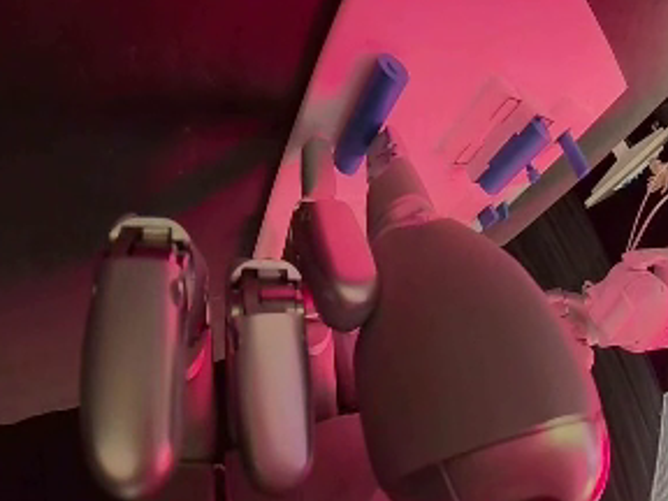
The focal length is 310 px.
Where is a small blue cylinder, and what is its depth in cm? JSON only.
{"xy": [386, 80], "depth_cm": 11.2}
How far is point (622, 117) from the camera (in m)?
0.415
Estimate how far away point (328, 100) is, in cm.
12.4
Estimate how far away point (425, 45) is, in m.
0.124
